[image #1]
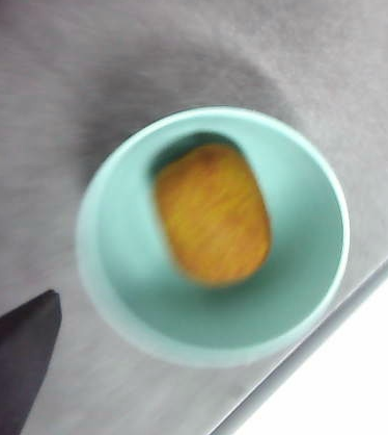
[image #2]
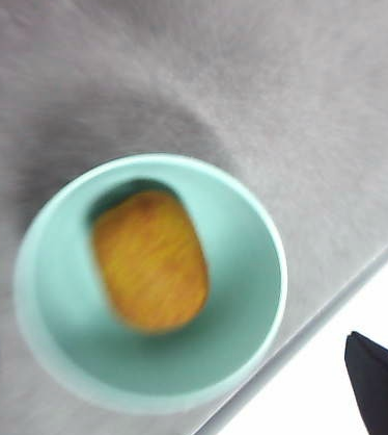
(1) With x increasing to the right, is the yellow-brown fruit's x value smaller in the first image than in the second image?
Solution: No
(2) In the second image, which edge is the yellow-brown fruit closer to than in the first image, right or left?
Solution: Left
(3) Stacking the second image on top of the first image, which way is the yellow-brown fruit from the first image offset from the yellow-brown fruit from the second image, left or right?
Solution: Right
